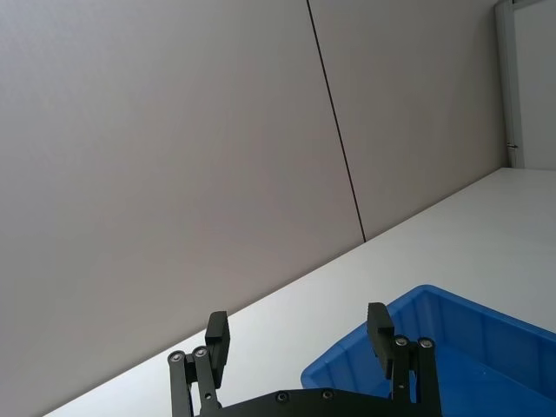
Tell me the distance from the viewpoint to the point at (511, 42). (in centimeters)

About 66.7 cm from the camera.

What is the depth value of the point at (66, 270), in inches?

Looks like 16.8 in.

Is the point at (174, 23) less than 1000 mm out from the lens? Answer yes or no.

Yes

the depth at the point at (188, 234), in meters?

It's 0.495 m away.

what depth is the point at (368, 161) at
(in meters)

It's roughly 0.627 m from the lens.

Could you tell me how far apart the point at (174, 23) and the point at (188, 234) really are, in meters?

Approximately 0.289 m.

